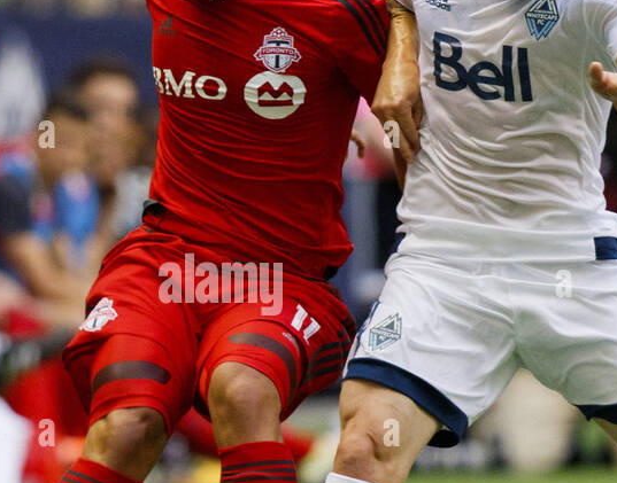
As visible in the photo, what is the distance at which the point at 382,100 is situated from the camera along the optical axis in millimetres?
6351

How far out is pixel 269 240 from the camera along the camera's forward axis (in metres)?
6.65

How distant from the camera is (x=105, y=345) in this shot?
6.46 metres

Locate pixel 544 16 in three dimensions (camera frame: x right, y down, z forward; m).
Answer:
(0.57, -0.54, 6.30)

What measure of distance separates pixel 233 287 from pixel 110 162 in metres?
7.56

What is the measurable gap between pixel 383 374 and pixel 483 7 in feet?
3.06

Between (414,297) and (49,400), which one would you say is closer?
(414,297)

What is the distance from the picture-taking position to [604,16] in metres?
6.23

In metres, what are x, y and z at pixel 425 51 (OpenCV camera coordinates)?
(0.29, -0.48, 6.49)

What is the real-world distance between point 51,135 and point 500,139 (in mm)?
7732

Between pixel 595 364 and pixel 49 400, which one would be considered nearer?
pixel 595 364

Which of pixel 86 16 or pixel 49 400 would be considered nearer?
pixel 49 400

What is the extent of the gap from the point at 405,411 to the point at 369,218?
379 inches

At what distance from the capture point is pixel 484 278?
21.1ft

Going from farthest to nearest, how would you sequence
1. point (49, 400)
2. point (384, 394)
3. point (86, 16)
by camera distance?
point (86, 16) → point (49, 400) → point (384, 394)

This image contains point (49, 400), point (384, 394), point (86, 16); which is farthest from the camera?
point (86, 16)

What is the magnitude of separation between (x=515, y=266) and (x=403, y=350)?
0.37 meters

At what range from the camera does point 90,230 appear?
14.4 metres

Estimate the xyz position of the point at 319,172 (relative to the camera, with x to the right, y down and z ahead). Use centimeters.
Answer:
(3, -18, 672)

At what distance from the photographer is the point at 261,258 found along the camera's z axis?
6.65 meters

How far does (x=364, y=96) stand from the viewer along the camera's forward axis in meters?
6.72

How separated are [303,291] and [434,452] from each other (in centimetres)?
966

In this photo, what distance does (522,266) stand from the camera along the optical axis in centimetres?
645
